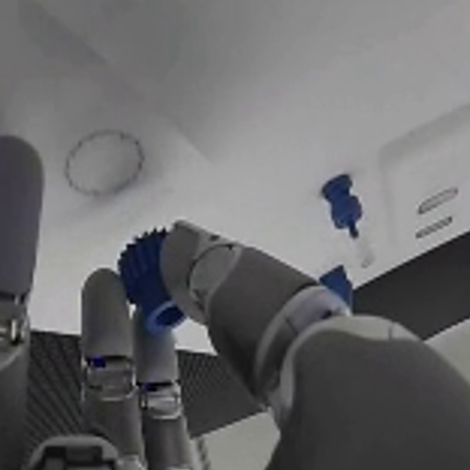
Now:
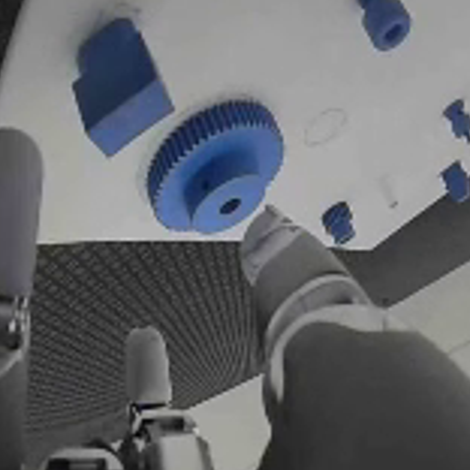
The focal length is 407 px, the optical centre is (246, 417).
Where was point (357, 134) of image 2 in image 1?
[174, 192]
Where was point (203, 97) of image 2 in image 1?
out of view
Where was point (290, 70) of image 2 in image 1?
out of view
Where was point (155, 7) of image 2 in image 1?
out of view
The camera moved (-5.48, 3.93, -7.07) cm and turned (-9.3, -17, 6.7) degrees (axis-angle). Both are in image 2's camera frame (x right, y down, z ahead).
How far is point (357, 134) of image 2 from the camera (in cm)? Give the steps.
Match in image 1: (174, 192)
Lens distortion: too large to triangulate
Estimated depth ≈ 19.5 cm
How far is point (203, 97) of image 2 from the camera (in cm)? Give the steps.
Match in image 1: out of view, so can't triangulate
Estimated depth ≈ 12.6 cm
